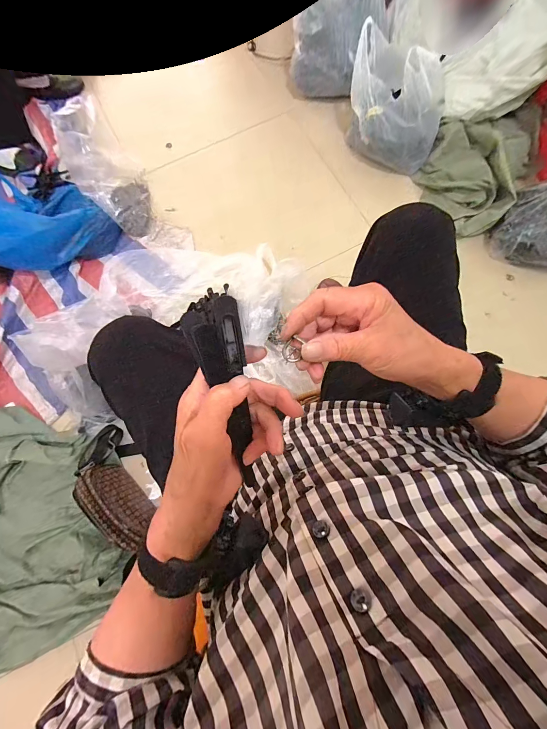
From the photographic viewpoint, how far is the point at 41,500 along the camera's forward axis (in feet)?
2.622

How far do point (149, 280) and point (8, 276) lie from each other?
443 mm

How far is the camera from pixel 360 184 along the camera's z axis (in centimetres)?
100.9

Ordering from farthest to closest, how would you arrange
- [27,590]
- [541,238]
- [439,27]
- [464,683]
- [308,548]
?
[439,27], [541,238], [27,590], [308,548], [464,683]

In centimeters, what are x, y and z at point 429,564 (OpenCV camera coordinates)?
(8.6, 11.0, 16.3)

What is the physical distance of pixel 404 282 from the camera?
1.486 feet

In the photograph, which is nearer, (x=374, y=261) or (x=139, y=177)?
(x=374, y=261)

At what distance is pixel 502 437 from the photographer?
28.2 cm

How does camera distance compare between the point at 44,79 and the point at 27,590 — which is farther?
the point at 44,79

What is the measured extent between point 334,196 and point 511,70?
0.603 m

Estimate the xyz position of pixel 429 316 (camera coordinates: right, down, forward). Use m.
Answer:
(0.235, -0.073, 0.446)

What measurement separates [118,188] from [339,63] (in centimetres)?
84.5

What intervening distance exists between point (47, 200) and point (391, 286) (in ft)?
3.801

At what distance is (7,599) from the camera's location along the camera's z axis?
0.714 m

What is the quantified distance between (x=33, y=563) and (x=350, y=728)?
3.156 feet

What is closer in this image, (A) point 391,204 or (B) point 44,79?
(A) point 391,204

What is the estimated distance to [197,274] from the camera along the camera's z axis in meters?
0.926

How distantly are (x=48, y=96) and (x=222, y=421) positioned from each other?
1.673 meters

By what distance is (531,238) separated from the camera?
0.823 metres

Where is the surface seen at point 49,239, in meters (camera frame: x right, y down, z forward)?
(-0.670, -0.373, 0.883)

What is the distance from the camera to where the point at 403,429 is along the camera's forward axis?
0.360m

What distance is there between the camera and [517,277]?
868mm

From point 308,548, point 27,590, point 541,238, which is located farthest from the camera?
point 541,238
